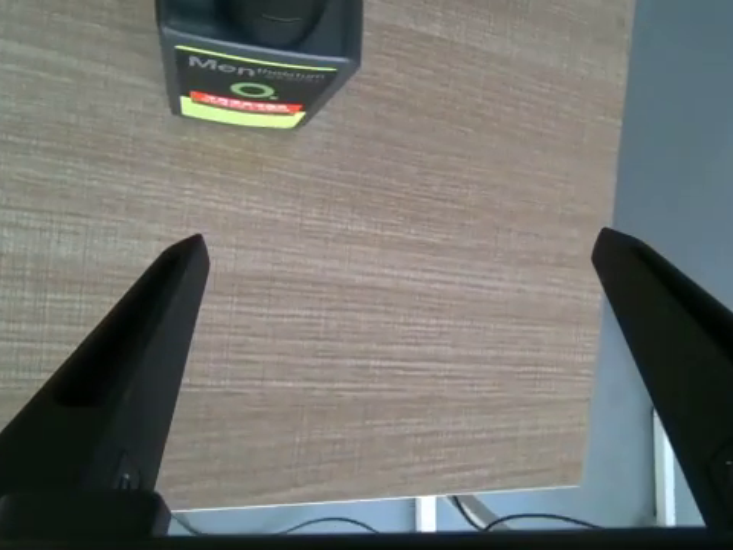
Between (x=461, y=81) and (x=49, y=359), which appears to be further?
(x=461, y=81)

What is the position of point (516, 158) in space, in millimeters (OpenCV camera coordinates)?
(89, -70, 299)

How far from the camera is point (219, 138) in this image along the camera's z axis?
241 mm

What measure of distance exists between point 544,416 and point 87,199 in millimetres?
282

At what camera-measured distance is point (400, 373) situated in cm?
28.0

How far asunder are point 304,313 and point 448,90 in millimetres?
148

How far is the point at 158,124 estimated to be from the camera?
23.1 centimetres

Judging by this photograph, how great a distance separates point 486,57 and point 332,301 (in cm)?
16.7

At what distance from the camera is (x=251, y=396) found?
25.0 cm

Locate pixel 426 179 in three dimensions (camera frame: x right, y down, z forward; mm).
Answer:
(33, -53, 280)

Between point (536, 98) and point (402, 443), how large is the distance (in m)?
0.217

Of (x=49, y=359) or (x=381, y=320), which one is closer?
(x=49, y=359)

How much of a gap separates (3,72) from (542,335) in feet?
1.005

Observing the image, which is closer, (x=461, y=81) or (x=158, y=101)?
(x=158, y=101)

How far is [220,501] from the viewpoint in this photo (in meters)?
0.247

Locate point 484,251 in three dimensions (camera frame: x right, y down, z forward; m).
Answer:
(0.069, -0.014, 0.295)

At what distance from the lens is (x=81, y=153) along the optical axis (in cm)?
22.0

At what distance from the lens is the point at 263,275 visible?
0.251m

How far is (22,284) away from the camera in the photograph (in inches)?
8.41

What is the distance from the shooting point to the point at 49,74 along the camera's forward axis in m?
0.215

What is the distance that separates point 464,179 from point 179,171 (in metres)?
0.154
